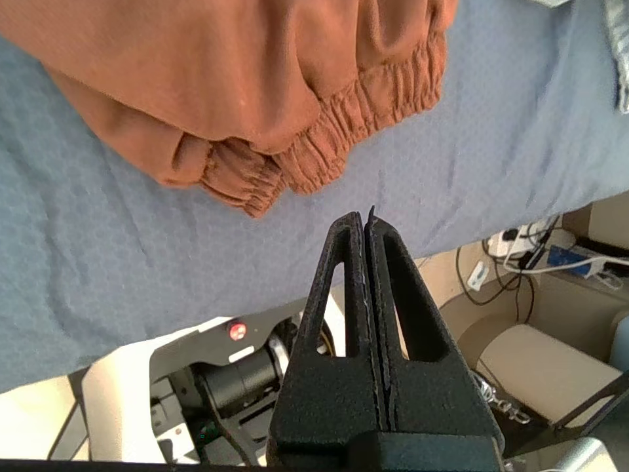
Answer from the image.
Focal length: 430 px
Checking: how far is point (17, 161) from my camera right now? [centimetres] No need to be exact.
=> 19cm.
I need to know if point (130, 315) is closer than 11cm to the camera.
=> No.
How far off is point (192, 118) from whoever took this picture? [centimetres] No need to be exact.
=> Roughly 17cm from the viewpoint.
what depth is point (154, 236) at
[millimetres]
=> The depth is 229mm.
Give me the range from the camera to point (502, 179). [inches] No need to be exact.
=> Around 14in.
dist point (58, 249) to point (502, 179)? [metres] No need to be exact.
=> The distance is about 0.32m.
